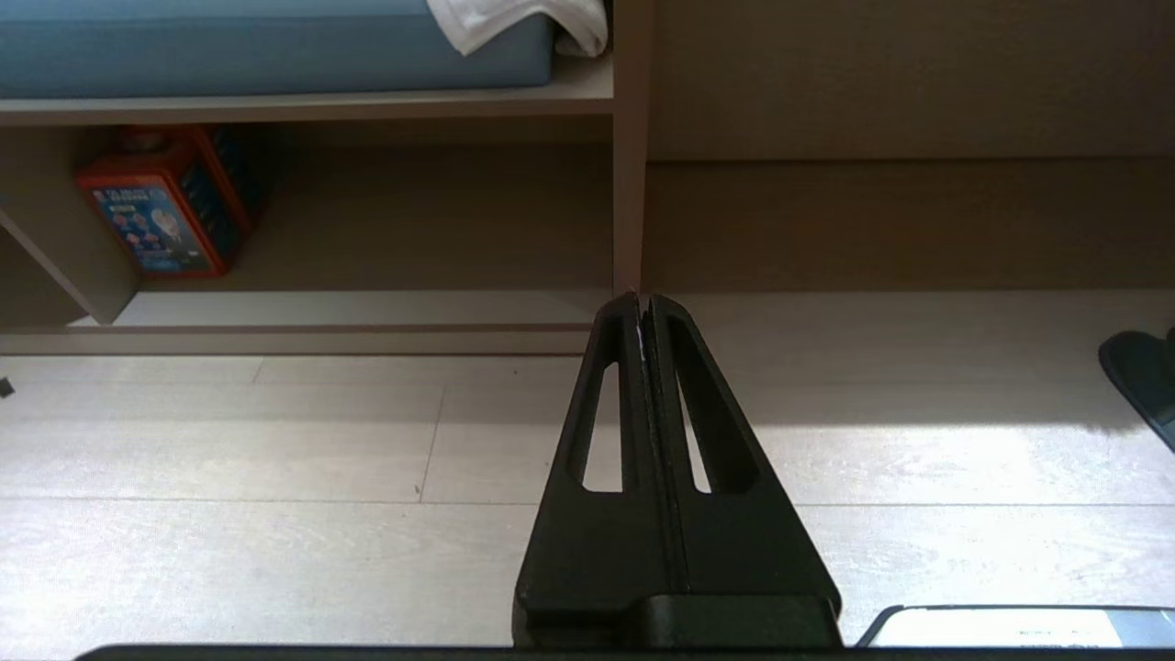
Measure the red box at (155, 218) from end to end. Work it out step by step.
True span ≈ 16.6 cm
Opposite edges: (121, 243), (212, 180)
Span in the image = √((212 - 121)² + (243 - 180)²) = 111 px
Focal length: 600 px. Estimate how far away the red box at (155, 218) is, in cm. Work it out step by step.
Distance from the camera = focal length × true span / span in the image = 600 × 16.6 / 111 = 89.7 cm
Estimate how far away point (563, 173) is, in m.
1.131
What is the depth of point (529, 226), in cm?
103.3
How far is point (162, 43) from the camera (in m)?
0.613
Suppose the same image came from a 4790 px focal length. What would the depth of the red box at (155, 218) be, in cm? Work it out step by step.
Distance from the camera = focal length × true span / span in the image = 4790 × 16.6 / 111 = 716.3 cm
